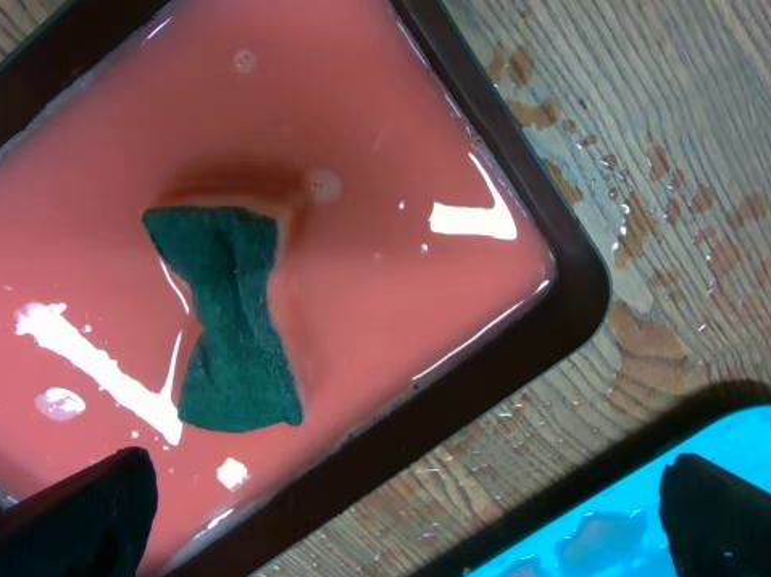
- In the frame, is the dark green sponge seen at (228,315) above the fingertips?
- Yes.
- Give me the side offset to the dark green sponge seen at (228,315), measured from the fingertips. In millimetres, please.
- Roughly 66 millimetres to the left.
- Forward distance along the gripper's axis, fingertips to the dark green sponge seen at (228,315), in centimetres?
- Approximately 9.7 centimetres.
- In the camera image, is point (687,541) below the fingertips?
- Yes.
